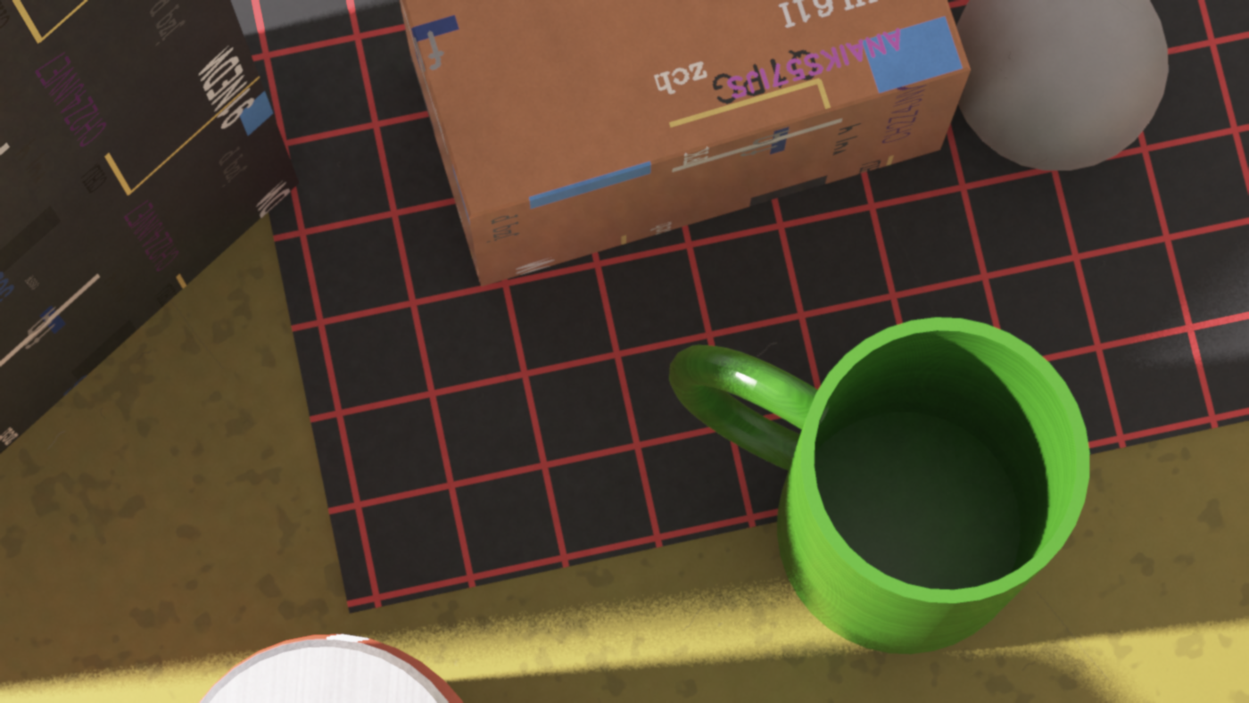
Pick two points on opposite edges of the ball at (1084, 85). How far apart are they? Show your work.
True size ~ 5.1 cm
Opposite edges: (965, 85), (1164, 85)
Apparent size = 1164 - 965 = 199 px
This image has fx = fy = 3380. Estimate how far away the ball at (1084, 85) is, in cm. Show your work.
Depth = focal length * true size / apparent size = 3380 * 5.1 / 199 = 86.6 cm
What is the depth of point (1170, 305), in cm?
90.1
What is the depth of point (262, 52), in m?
0.91
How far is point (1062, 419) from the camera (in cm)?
78.8
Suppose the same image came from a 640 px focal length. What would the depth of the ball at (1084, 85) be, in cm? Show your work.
Depth = focal length * true size / apparent size = 640 * 5.1 / 199 = 16.4 cm
